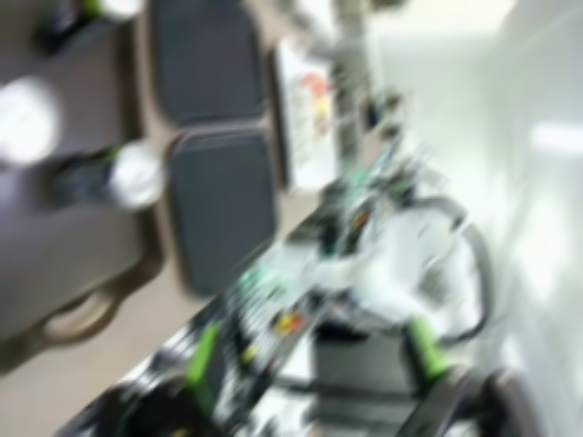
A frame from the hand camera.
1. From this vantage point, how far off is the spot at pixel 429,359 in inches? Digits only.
3.8
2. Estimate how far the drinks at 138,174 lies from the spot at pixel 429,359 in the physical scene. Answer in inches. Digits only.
9.2
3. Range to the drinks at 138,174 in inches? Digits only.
9.2
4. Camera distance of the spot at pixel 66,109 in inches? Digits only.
10.3
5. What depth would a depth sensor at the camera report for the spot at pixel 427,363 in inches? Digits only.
3.8
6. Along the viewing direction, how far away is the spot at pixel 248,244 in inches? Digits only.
26.5
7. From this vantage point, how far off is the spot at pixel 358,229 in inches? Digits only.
118.0
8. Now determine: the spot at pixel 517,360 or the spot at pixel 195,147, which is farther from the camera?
spot at pixel 517,360
